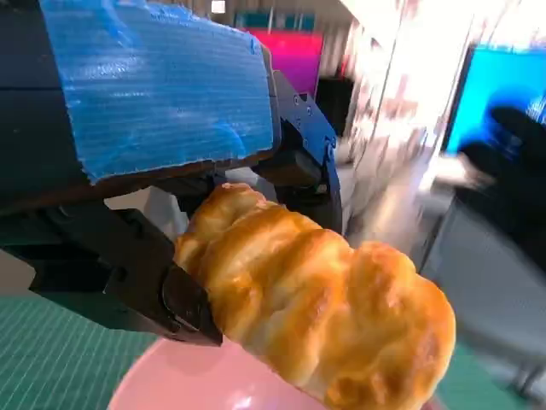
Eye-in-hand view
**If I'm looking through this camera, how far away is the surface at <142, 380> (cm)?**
20.3 cm.

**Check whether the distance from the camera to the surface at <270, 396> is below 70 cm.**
Yes.

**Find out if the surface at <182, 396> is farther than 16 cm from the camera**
Yes.

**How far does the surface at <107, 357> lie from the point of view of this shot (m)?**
0.312 m.

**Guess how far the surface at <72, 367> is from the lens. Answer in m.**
0.294 m.

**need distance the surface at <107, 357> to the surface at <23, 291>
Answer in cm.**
15.3 cm.

